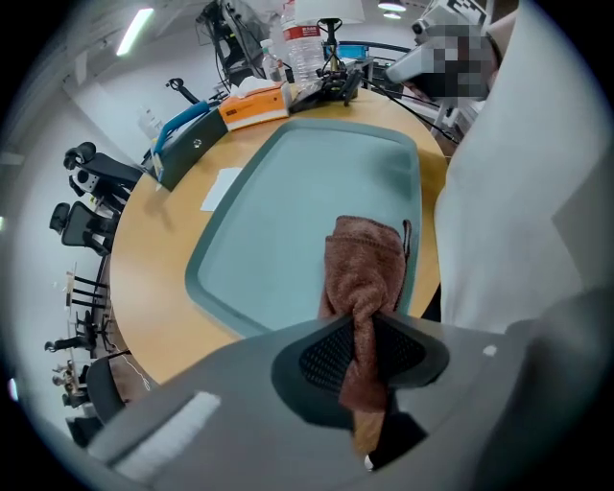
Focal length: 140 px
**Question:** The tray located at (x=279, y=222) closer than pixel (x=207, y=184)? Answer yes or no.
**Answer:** yes

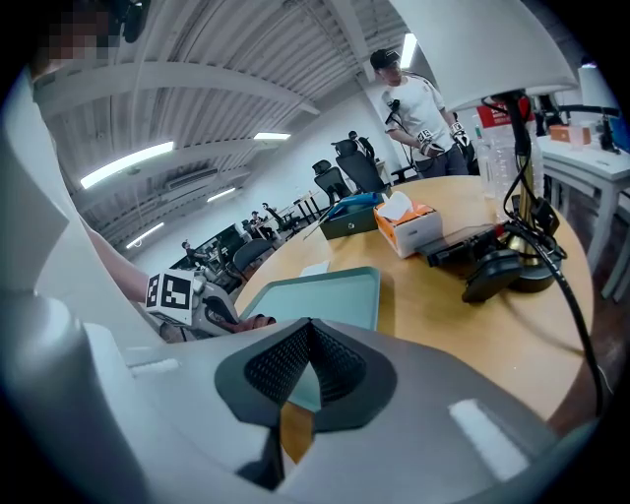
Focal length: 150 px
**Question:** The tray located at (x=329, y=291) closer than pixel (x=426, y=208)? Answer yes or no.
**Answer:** no

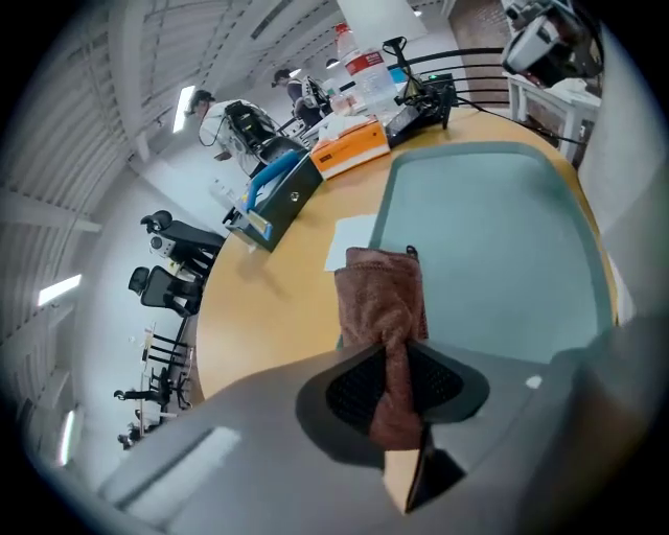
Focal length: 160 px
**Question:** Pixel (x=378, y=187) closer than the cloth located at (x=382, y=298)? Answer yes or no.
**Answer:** no

